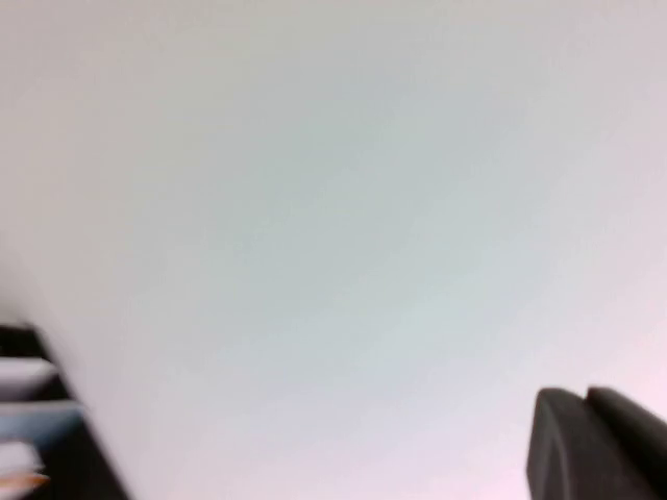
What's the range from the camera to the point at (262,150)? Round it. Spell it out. Thirty-eight centimetres.
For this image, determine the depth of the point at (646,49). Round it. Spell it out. Thirty-eight centimetres.
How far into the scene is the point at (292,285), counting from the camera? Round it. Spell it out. Thirty-eight centimetres.
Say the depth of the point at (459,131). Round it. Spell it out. Thirty-eight centimetres.
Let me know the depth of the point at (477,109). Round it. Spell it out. Thirty-eight centimetres.
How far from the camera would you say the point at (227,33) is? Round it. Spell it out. Thirty-eight centimetres.
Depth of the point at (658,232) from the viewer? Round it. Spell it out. Thirty-nine centimetres.
